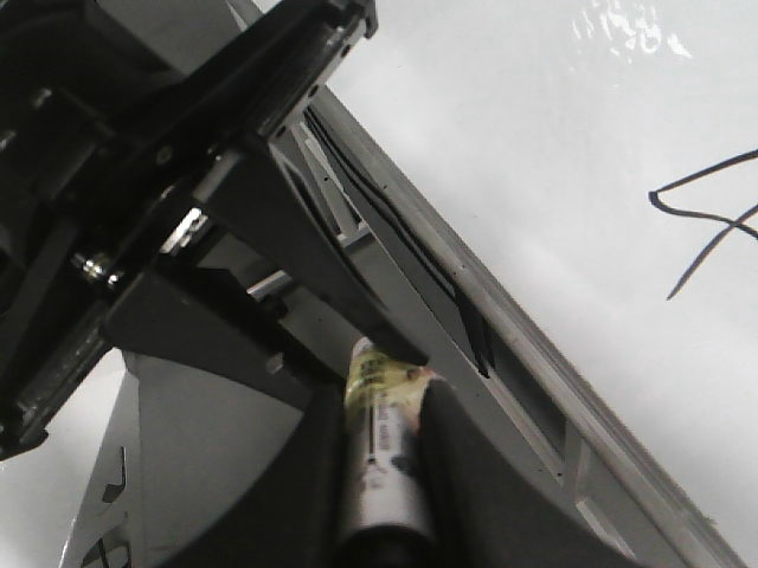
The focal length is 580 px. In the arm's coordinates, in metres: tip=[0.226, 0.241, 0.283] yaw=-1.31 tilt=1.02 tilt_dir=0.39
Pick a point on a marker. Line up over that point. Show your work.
Marker: pixel (385, 450)
Where the gripper would land: (387, 429)
Gap right in the image ≈ 0.004 m
Gap up in the image ≈ -0.012 m
Image right, in the arm's axes = (cos(yaw), sin(yaw)) = (cos(-1.31), sin(-1.31)) = (0.258, -0.966)
Image up, in the arm's axes = (-sin(yaw), cos(yaw)) = (0.966, 0.258)
Move = gap right × image right + gap up × image up = 0.004 × (0.258, -0.966) + (-0.012) × (0.966, 0.258) = (-0.011, -0.007) m
New position = tip + move = (0.226, 0.241) + (-0.011, -0.007) = (0.215, 0.234) m
Length of the move = √((-0.011)² + (-0.007)²) = 0.013 m
Lined up to begin with (within 0.02 m)? 0.013 < 0.02, so yes
